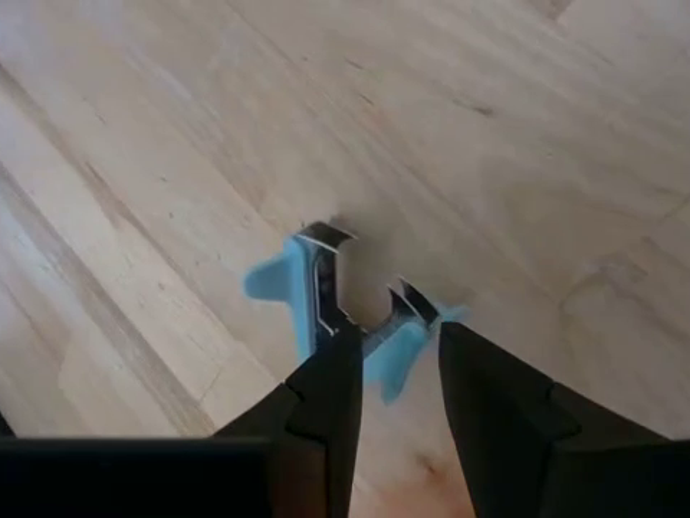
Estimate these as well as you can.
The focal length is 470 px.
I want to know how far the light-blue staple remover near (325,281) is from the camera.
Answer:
5.4in
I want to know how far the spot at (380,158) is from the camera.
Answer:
5.1in
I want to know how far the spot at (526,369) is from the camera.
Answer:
3.1in
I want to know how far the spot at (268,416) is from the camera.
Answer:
2.5in
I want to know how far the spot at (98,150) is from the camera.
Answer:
7.8in
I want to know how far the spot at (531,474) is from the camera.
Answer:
2.4in
